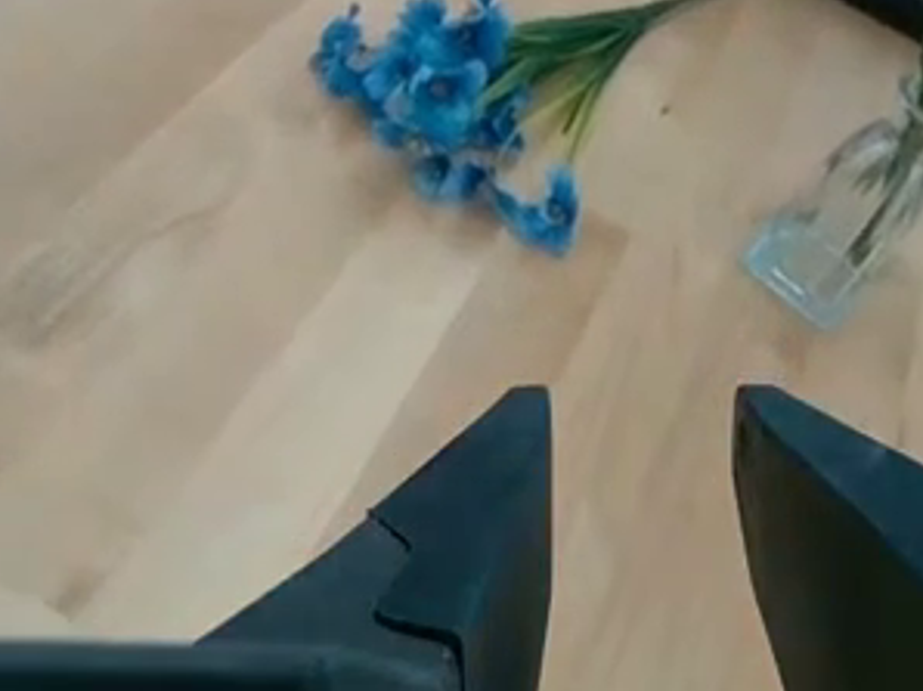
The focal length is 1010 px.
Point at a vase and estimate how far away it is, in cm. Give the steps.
Pixel: (831, 233)
Opposite edges: (824, 166), (909, 228)
Size in the image = sqrt((909 - 824)**2 + (228 - 166)**2) = 105 px
Actual size ~ 4.5 cm
Depth = focal length * actual size / size in the image = 1010 * 4.5 / 105 = 43.3 cm
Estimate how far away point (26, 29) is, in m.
0.410
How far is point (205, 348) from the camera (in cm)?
35.0
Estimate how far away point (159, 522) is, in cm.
30.9
